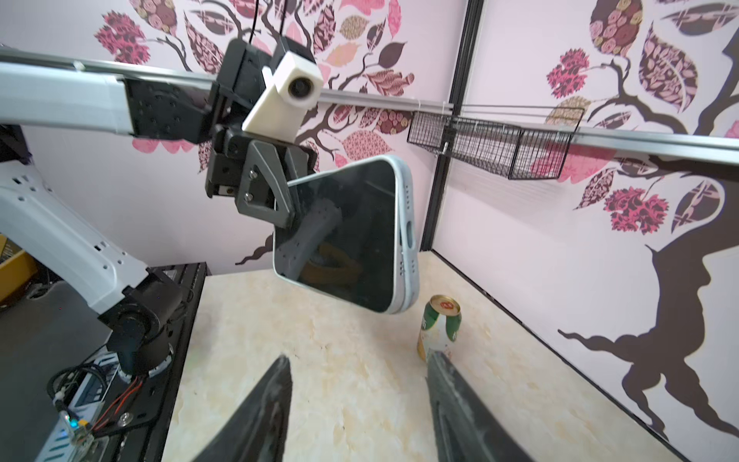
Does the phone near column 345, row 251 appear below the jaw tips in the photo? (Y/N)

N

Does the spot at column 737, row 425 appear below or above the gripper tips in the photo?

below

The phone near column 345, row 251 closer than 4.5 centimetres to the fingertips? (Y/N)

N

